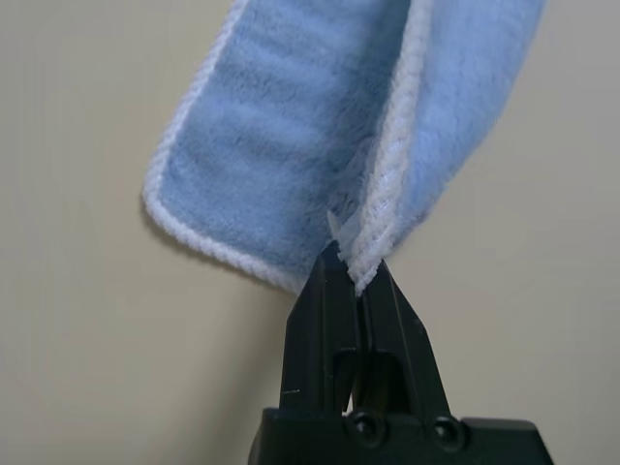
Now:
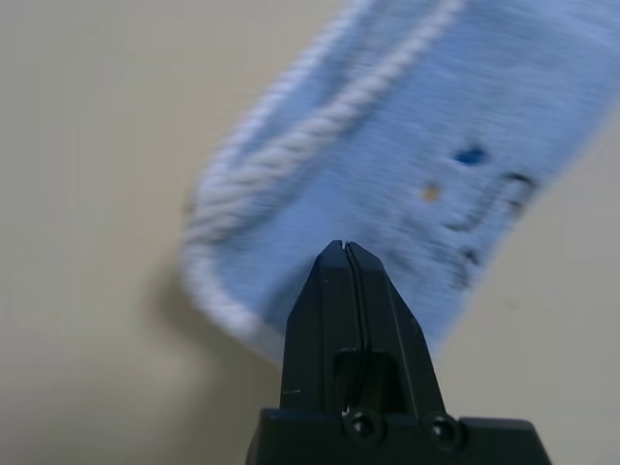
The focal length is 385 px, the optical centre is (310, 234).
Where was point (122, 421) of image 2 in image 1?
[109, 400]
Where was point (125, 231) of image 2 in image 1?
[75, 254]
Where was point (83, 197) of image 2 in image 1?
[34, 237]
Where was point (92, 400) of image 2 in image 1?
[81, 391]
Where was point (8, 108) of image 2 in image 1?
out of view
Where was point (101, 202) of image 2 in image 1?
[49, 237]
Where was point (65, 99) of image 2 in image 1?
out of view
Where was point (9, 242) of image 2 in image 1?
out of view
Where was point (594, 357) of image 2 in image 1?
[440, 254]
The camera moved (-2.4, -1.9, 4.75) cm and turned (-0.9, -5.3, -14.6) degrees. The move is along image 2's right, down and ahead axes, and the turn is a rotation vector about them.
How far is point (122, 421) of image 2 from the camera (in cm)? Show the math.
Match in image 1: (109, 400)
Lens distortion: small
Without the rotation = (109, 400) rotated by (0.9, 5.3, 14.6) degrees = (121, 337)
Parallax in y = 337 - 421 = -84 px
Pixels from centre = 337 - 234 = 103 px
Depth = (focal length * move down - pixels from centre * move ahead) / parallax = (385 * (-1.9) - 103 * 4.75) / (-84) = (-731.5 - 489.25) / (-84) = -1220.75 / (-84) = 14.5 cm
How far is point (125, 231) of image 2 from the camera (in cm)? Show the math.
Match in image 1: (75, 254)
Lens distortion: small
Without the rotation = (75, 254) rotated by (0.9, 5.3, 14.6) degrees = (124, 195)
Parallax in y = 195 - 231 = -36 px
Pixels from centre = 195 - 234 = -39 px
Depth = (focal length * move down - pixels from centre * move ahead) / parallax = (385 * (-1.9) - (-39) * 4.75) / (-36) = (-731.5 - (-185.25)) / (-36) = -546.25 / (-36) = 15.2 cm
